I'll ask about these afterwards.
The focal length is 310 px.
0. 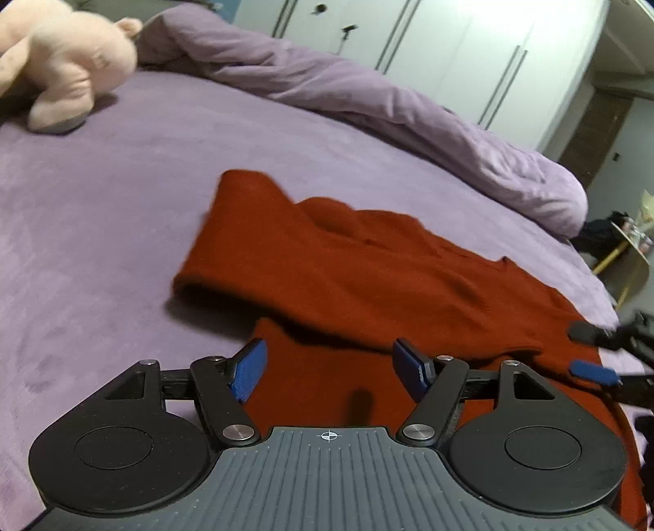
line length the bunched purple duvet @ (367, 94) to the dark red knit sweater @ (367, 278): 26.2 inches
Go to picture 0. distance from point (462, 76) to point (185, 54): 67.2 inches
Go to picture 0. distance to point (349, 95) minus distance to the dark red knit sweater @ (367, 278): 18.6 inches
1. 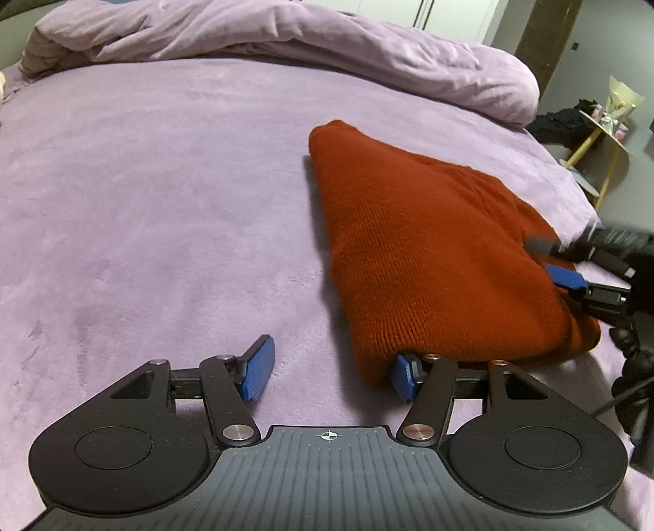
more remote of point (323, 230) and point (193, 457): point (323, 230)
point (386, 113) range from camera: 18.3 inches
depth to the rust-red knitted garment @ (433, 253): 6.2 inches
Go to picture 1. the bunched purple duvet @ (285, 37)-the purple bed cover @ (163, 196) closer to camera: the purple bed cover
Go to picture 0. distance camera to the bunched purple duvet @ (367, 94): 27.4 inches
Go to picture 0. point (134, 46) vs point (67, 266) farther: point (134, 46)
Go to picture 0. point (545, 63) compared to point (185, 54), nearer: point (185, 54)
